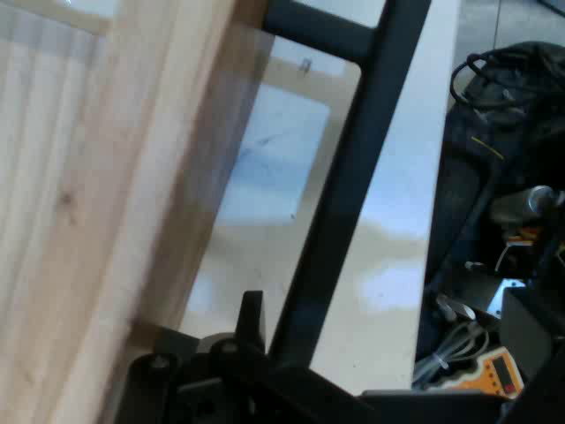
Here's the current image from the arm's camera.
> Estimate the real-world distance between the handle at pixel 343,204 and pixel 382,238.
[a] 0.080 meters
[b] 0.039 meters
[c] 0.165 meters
[a]
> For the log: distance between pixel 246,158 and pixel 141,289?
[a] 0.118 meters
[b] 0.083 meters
[a]
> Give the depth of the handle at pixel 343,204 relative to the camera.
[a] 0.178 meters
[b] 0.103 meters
[a]
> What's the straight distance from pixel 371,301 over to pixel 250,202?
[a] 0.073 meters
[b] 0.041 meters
[a]
